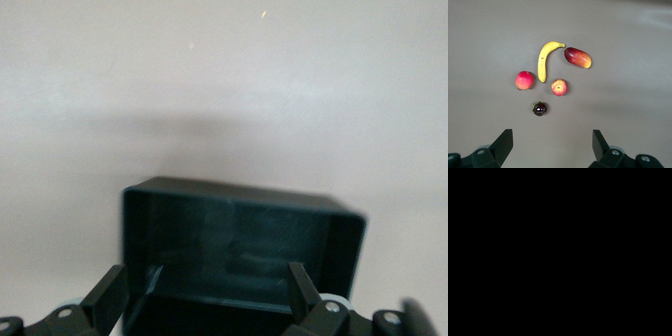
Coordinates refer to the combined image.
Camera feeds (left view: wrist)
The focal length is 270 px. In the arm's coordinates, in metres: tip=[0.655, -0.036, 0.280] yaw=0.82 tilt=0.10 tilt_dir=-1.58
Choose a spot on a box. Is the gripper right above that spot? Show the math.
Box: pixel (238, 245)
Spot straight below the gripper: (230, 173)
Gap right in the picture ≈ 0.013 m
Gap up in the picture ≈ -0.126 m
Picture right, in the arm's axes = (cos(yaw), sin(yaw)) = (cos(0.82), sin(0.82)) = (0.682, 0.731)
Picture up, in the arm's axes = (-sin(yaw), cos(yaw)) = (-0.731, 0.682)
Move = gap right · picture right + gap up · picture up = 0.013 · (0.682, 0.731) + (-0.126) · (-0.731, 0.682) = (0.101, -0.076) m
New position = tip + move = (0.655, -0.036) + (0.101, -0.076) = (0.756, -0.112) m
Distance to move = √(0.101² + (-0.076)²) = 0.126 m
Lined up (within 0.02 m)? 0.126 ≥ 0.02, so no
